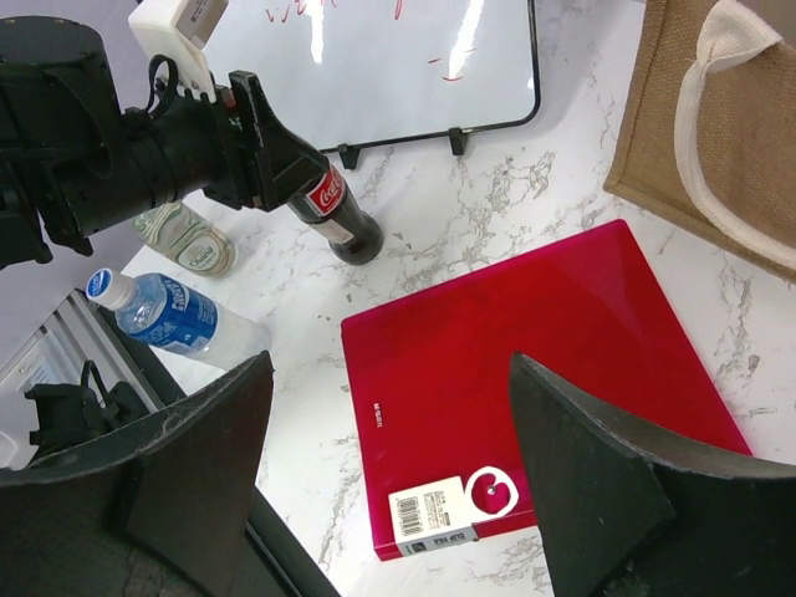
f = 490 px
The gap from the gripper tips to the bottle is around 36 centimeters.
